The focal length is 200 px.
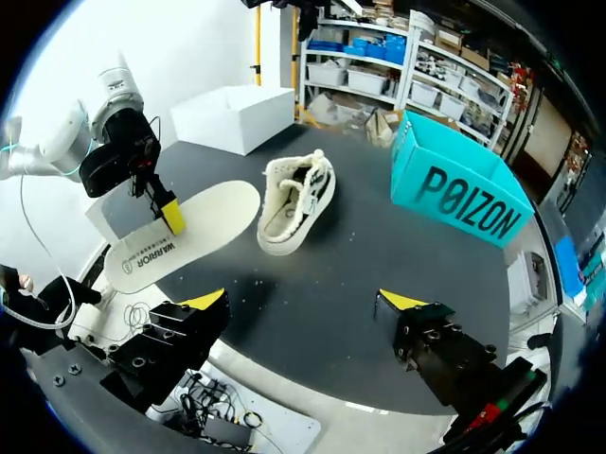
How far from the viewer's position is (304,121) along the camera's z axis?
7.559 feet

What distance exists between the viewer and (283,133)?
635mm

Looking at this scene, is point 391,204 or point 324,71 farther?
point 324,71

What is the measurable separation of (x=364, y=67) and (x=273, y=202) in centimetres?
225.8

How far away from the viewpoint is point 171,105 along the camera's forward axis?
3.688ft

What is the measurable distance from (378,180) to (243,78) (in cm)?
196.7

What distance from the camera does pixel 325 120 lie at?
2340 mm

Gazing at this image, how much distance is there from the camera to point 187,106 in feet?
1.94

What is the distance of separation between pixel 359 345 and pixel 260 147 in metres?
0.57

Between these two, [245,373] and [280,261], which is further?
[245,373]

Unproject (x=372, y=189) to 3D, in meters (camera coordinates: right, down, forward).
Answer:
(0.166, -0.086, 0.460)

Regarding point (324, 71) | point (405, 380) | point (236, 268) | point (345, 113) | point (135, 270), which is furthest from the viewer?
point (345, 113)

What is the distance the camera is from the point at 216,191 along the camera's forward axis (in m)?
0.27

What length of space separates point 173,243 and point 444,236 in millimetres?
504

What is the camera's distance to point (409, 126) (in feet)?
1.26

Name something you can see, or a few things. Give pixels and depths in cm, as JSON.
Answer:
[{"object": "insole", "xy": [185, 236], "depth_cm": 20.9}]

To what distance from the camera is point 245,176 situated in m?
0.48

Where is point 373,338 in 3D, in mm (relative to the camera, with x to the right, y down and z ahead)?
(103, 168, 249)
